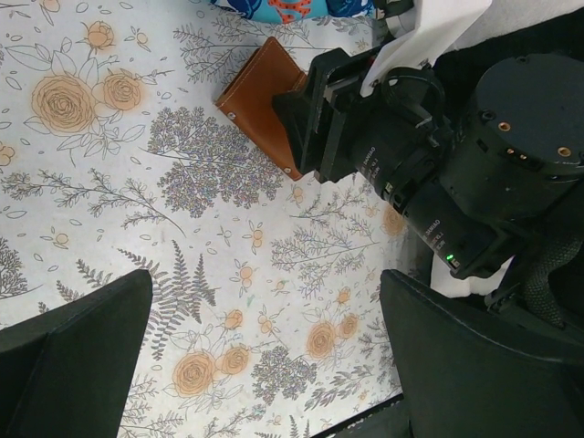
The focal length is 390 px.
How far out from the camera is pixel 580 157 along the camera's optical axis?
0.469ft

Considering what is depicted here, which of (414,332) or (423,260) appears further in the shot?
(423,260)

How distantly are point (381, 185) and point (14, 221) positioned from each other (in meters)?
0.240

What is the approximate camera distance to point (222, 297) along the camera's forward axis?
0.347 meters

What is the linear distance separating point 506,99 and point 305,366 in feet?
1.106

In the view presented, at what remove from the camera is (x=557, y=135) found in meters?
0.147

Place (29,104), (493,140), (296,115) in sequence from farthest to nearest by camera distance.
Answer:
(296,115) → (29,104) → (493,140)

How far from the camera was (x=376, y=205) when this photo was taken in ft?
1.515

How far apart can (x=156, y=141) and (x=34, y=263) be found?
0.122 m

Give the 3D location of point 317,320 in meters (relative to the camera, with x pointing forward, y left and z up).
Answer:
(0.420, -0.026, -0.109)

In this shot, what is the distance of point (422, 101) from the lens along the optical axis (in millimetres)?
253

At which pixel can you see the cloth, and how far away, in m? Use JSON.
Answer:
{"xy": [265, 283], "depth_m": 0.376}

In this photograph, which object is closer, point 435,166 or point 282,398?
point 435,166

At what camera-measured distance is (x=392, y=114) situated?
24.4cm

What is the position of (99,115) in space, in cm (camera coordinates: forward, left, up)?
(27.4, 13.8, 7.4)

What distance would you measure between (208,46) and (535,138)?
0.854 feet

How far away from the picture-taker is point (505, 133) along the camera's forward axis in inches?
5.87

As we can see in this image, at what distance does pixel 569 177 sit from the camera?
15.1 centimetres
